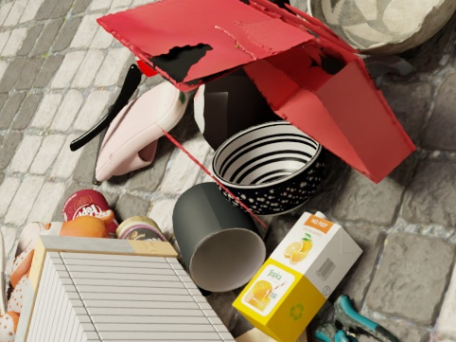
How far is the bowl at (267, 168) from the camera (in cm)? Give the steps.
Edges: (210, 169), (325, 169)
True span across the view: about 12.2 cm
Span in the image = 325 - 210 = 115 px
Focal length: about 870 px
Depth = focal length * true span / span in the image = 870 * 12.2 / 115 = 92.3 cm
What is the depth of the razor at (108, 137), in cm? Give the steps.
Edges: (121, 109), (100, 184)
True span across the view: about 11.6 cm
Span in the image = sqrt((121 - 100)^2 + (184 - 109)^2) = 78 px
Depth = focal length * true span / span in the image = 870 * 11.6 / 78 = 129.4 cm
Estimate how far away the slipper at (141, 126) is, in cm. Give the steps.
Edges: (168, 81), (101, 182)
True span across the view: about 16.9 cm
Span in the image = sqrt((168 - 101)^2 + (182 - 81)^2) = 121 px
Depth = focal length * true span / span in the image = 870 * 16.9 / 121 = 121.5 cm
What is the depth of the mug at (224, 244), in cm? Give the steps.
Edges: (190, 187), (240, 287)
True span across the view: about 12.2 cm
Span in the image = sqrt((240 - 190)^2 + (287 - 187)^2) = 112 px
Depth = focal length * true span / span in the image = 870 * 12.2 / 112 = 94.8 cm
